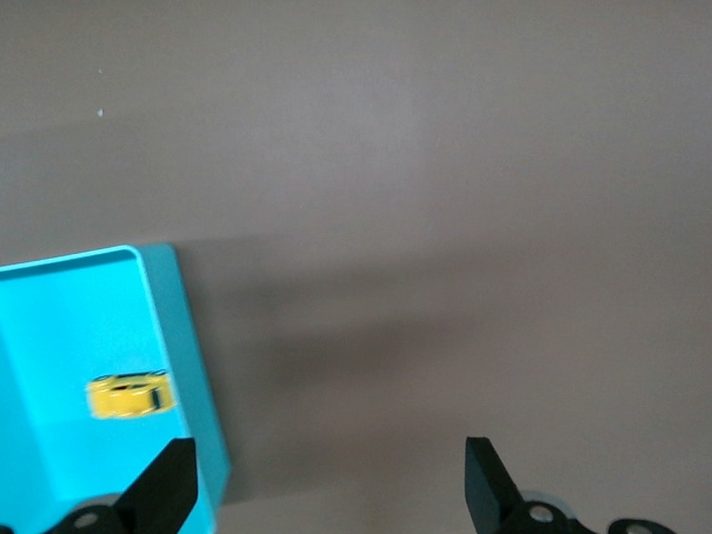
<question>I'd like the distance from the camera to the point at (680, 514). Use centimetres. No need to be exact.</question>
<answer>Around 58 cm.</answer>
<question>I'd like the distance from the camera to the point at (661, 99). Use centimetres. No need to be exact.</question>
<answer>Around 48 cm.</answer>
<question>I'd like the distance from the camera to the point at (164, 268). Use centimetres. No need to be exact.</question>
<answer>Around 46 cm.</answer>
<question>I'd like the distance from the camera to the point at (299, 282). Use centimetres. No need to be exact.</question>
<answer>Around 51 cm.</answer>
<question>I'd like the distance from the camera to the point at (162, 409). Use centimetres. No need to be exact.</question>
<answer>Around 51 cm.</answer>
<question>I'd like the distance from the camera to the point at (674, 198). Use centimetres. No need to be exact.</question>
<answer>Around 50 cm.</answer>
